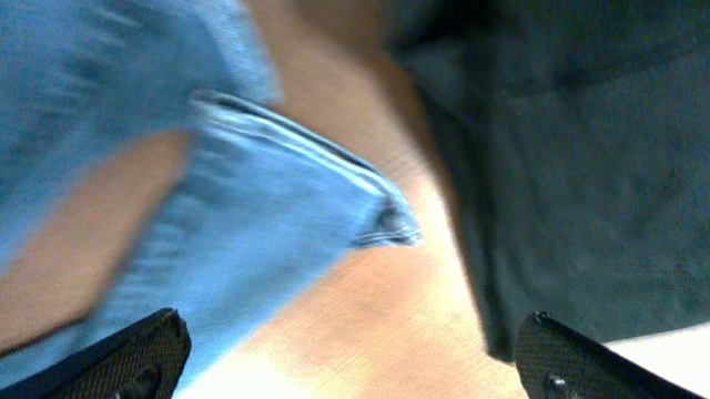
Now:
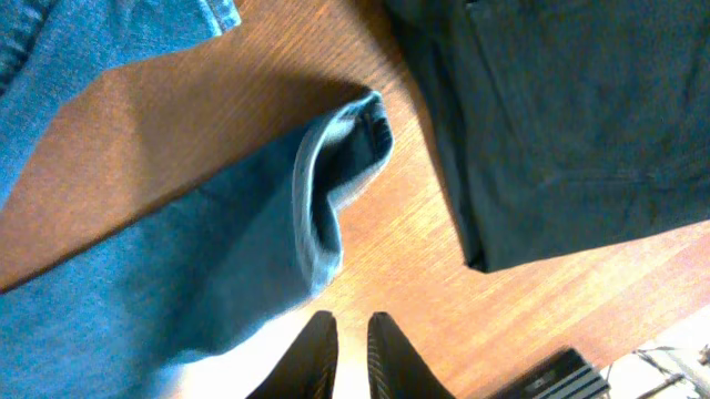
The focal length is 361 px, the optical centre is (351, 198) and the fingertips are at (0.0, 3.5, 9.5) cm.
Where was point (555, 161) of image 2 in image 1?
[588, 249]
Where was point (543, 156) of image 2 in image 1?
[575, 243]
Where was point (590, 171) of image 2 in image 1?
[624, 260]
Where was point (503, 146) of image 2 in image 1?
[533, 232]
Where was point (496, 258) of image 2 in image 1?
[520, 348]
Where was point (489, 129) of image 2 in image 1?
[521, 214]
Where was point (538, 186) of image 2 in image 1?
[569, 273]
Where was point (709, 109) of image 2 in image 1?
out of view
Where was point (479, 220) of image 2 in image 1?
[503, 304]
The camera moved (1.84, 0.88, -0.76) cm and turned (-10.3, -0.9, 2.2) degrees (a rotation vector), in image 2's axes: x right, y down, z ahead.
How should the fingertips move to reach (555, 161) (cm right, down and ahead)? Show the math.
Same point in image 1: (588, 249)
Lens distortion: small
Without the rotation = (588, 249) rotated by (10.3, 0.9, -2.2) degrees = (595, 175)
Shift in x = 595 - 555 = 40 px
Pixels from centre = 595 - 351 = 244 px
Depth = (focal length · move right - pixels from centre · move ahead) / shift = (361 · 1.84 - 244 · (-0.76)) / 40 = (664.24 - (-185.44)) / 40 = 849.68 / 40 = 21.2 cm
Right of the camera = (x - centre x) · depth / focal length = (555 - 351) · 21.2 / 361 = 12.0 cm
Down from the camera = (y - centre y) · depth / focal length = (161 - 198) · 21.2 / 361 = -2.2 cm
Offset = (right, down, depth) - fingertips = (12.0, -2.2, 21.2) - (0.0, 3.5, 9.5) = (12.0, -5.7, 11.7) cm
Between the fingers? no
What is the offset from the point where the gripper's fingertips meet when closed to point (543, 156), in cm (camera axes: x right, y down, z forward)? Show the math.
Same point in image 1: (575, 243)
Lens distortion: small
Without the rotation = (575, 243) rotated by (10.3, 0.9, -2.2) degrees = (582, 169)
Shift in x = 582 - 543 = 39 px
Pixels from centre = 582 - 351 = 231 px
Depth = (focal length · move right - pixels from centre · move ahead) / shift = (361 · 1.84 - 231 · (-0.76)) / 39 = (664.24 - (-175.56)) / 39 = 839.8 / 39 = 21.5 cm
Right of the camera = (x - centre x) · depth / focal length = (543 - 351) · 21.5 / 361 = 11.4 cm
Down from the camera = (y - centre y) · depth / focal length = (156 - 198) · 21.5 / 361 = -2.5 cm
Offset = (right, down, depth) - fingertips = (11.4, -2.5, 21.5) - (0.0, 3.5, 9.5) = (11.4, -6.0, 12.0) cm
Between the fingers? no
